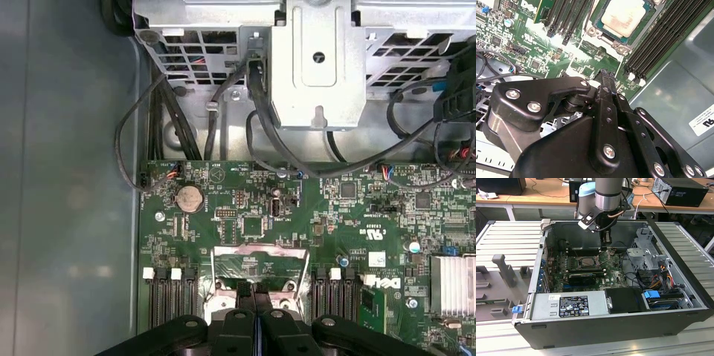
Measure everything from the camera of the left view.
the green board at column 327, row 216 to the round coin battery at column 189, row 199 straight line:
10.7 cm
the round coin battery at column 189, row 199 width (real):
2.0 cm
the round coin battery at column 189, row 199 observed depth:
22.4 cm
